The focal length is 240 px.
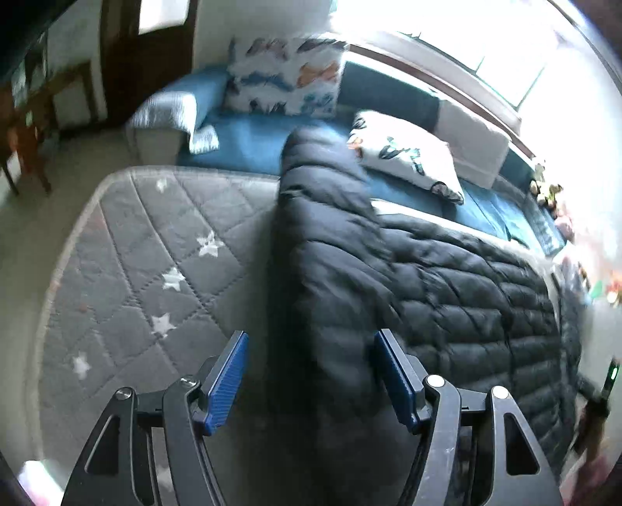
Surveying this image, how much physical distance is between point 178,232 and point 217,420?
0.206 metres

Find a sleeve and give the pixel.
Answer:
(322, 217)

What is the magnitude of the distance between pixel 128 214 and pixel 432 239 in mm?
367

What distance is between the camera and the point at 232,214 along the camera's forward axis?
0.811 feet

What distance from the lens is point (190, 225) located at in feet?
0.742

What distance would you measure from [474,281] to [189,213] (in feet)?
1.110

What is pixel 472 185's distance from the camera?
4.040ft

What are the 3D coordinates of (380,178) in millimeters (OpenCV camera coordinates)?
(273, -364, 890)

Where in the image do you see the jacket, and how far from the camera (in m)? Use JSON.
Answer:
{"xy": [427, 295], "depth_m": 0.215}

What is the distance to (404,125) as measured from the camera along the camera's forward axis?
1.036 m

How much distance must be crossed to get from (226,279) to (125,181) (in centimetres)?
21.5

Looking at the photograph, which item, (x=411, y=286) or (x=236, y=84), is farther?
(x=236, y=84)

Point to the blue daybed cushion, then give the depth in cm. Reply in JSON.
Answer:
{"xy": [249, 144], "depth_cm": 80.5}

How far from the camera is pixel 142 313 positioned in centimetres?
17.7

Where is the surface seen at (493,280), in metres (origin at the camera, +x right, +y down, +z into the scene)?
(0.252, 0.016, 0.263)

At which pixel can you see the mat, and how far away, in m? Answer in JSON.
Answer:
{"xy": [156, 273], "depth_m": 0.192}

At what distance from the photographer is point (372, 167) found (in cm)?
89.2

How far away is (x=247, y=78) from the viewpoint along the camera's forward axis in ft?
2.894

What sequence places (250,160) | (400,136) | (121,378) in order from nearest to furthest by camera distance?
(121,378) → (250,160) → (400,136)

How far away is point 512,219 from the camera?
121.2cm

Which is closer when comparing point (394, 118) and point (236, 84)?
point (236, 84)
